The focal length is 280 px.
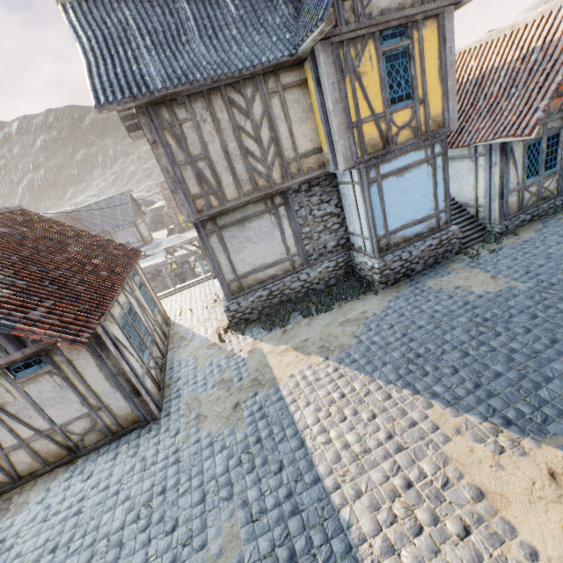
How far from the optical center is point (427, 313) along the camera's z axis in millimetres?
7641

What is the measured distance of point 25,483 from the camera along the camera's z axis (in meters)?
6.57

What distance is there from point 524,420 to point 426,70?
873cm

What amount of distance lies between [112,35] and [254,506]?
10.8 m

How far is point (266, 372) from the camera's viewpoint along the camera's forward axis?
7.49m

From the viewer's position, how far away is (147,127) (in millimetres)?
7012

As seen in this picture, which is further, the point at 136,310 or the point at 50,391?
the point at 136,310

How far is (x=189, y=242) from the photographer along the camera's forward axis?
11391mm

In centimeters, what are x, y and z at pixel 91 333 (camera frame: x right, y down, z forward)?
(-372, 103, 552)

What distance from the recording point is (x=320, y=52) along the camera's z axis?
6.88 m

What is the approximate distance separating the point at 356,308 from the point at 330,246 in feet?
8.59

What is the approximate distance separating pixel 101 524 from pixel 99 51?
1018 cm

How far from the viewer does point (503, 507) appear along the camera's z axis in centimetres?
377

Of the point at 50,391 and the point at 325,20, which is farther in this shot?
the point at 50,391

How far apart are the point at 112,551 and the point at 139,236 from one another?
32.3 meters

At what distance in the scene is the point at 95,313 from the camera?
6.15 meters

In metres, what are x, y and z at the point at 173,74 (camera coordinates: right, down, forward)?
(-2.51, -4.83, 6.56)

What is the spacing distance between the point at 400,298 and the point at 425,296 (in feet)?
2.23

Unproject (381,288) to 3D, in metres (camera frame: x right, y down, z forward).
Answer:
(3.32, 0.25, 9.37)

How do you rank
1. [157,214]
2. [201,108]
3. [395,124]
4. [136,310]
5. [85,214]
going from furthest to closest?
[157,214] → [85,214] → [136,310] → [395,124] → [201,108]

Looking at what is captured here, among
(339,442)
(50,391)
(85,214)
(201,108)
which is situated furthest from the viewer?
(85,214)

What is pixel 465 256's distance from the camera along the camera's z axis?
9.64 meters

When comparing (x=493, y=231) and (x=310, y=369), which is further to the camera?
(x=493, y=231)
